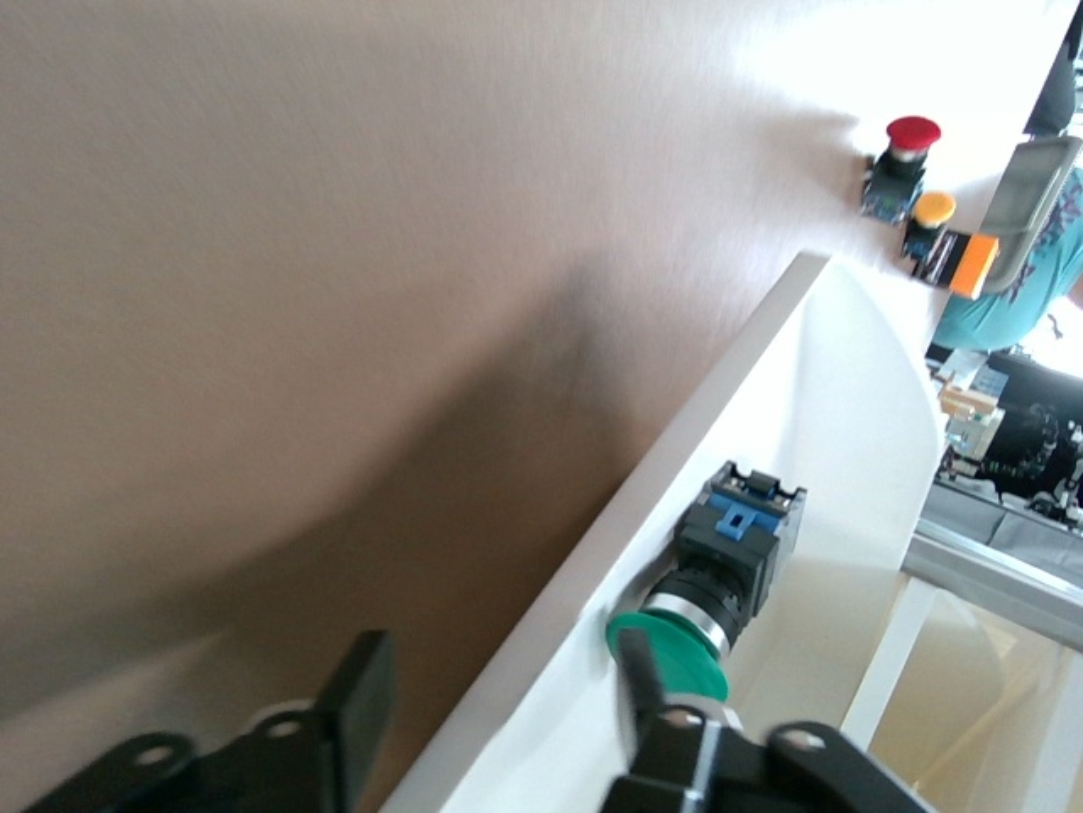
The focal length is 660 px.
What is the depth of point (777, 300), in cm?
22.2
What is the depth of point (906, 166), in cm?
49.4
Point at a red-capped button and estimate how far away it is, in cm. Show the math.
Position in the image: (911, 134)
Endpoints: (887, 133), (940, 133)
Size in pixels = 940 − 887 = 53 px
True size ≈ 3.7 cm
Depth = focal length × true size ÷ size in pixels = 660 × 3.7 ÷ 53 = 46.1 cm
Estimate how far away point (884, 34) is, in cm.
42.1
